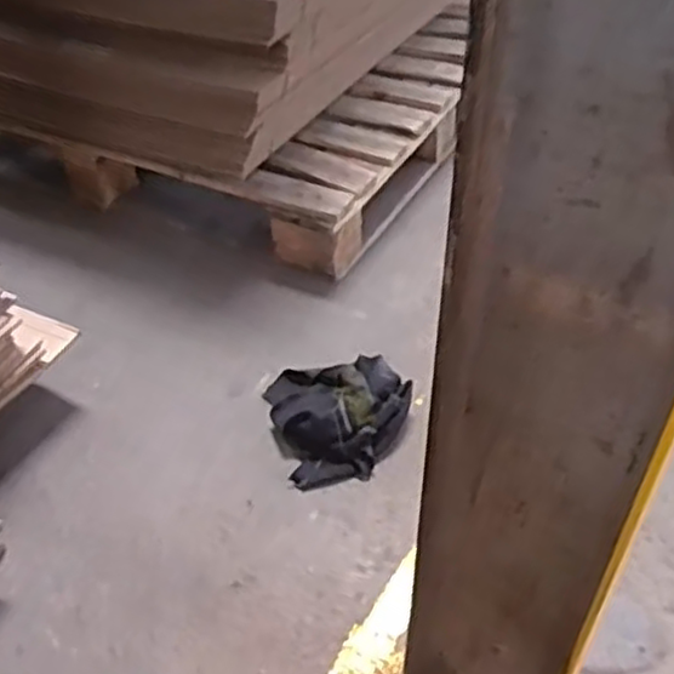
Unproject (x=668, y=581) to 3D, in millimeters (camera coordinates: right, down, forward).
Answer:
(440, 325, 1063)

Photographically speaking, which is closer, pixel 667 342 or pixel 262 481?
pixel 667 342

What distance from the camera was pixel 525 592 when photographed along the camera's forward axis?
0.69 meters

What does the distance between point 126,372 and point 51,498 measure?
0.28 m

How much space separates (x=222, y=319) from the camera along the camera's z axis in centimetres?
153.6

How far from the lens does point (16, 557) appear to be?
111.1 centimetres

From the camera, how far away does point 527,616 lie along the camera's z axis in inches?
27.81

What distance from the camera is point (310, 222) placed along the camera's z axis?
1517 millimetres

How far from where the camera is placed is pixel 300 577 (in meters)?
1.09

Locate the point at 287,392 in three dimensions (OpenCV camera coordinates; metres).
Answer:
(-0.079, 0.090, 1.310)

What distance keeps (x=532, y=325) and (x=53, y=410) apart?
1.09m

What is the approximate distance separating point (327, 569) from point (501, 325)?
26.38 inches

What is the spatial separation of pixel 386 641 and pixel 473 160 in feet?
2.47

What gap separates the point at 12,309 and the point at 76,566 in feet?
1.25

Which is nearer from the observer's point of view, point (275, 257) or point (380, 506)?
point (380, 506)

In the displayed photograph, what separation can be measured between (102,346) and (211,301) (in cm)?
23.5

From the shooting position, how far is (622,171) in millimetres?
426

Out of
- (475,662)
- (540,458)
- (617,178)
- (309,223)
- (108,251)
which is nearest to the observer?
(617,178)

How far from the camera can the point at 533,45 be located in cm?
41.8

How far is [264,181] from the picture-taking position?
1.55m

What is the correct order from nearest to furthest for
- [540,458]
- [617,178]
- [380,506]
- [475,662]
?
[617,178]
[540,458]
[475,662]
[380,506]

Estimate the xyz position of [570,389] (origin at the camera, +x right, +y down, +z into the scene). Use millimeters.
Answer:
(150, 35, 525)

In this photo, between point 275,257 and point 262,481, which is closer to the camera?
point 262,481
